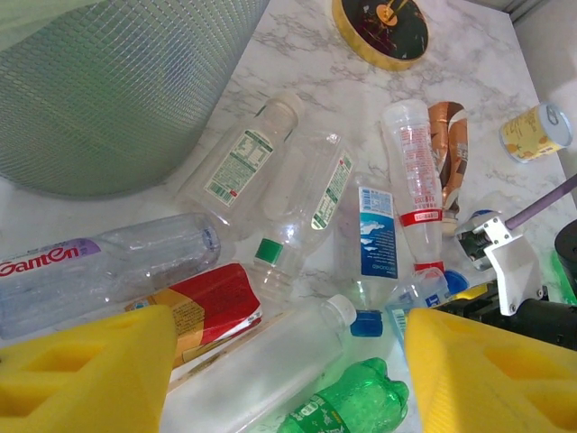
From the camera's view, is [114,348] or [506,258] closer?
[114,348]

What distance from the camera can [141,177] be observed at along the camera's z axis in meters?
0.286

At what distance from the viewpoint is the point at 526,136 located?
0.522 m

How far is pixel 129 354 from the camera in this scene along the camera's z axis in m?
0.071

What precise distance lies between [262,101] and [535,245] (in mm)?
448

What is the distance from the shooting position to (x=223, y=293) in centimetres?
26.7

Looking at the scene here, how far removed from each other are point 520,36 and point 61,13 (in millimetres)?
873

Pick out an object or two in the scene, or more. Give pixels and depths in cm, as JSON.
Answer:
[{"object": "green bottle", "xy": [352, 407], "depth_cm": 28.8}, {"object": "frosted white-capped bottle", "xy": [271, 362], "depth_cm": 28.3}]

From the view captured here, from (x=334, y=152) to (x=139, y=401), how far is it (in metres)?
0.271

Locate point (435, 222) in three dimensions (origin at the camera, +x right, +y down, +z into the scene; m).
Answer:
(0.165, 0.008, 0.393)

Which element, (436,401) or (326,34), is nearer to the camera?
(436,401)

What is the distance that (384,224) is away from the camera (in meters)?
0.349

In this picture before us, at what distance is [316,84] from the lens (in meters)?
0.439

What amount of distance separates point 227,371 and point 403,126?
0.312 metres

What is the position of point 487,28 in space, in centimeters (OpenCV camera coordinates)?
(36.5, -34.0, 63.7)

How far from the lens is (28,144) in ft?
0.617

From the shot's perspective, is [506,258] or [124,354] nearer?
[124,354]

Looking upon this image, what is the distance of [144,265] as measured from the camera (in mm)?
270
